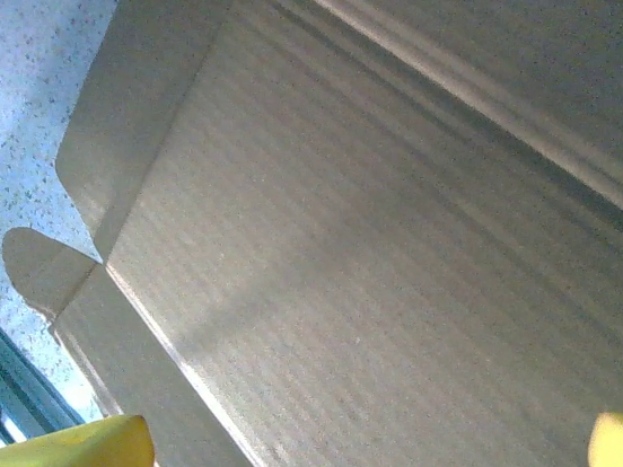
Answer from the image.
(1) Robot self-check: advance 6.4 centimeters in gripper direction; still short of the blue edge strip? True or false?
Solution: true
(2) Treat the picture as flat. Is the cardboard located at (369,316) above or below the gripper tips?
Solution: above
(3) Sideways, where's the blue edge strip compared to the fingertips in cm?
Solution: 20.0 centimeters to the left
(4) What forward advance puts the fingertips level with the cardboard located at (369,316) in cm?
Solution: 6.7 centimeters
